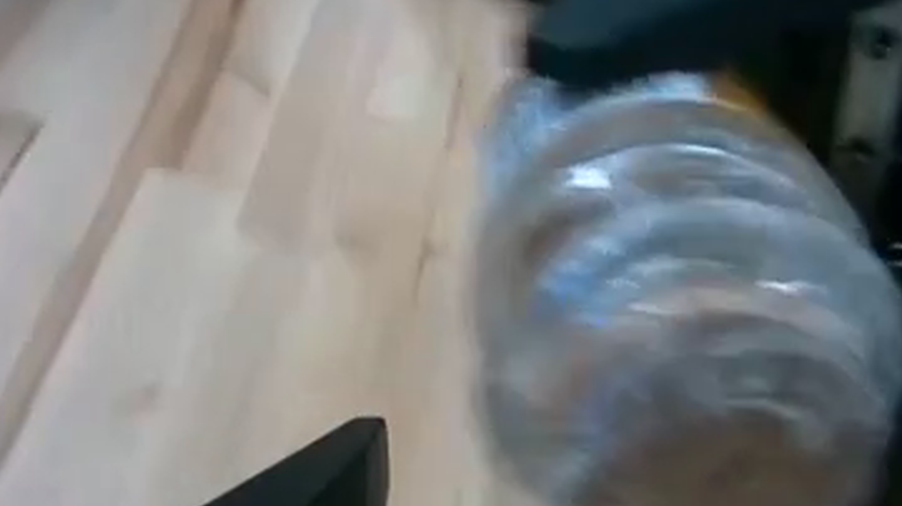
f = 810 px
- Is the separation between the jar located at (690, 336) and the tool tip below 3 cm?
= no
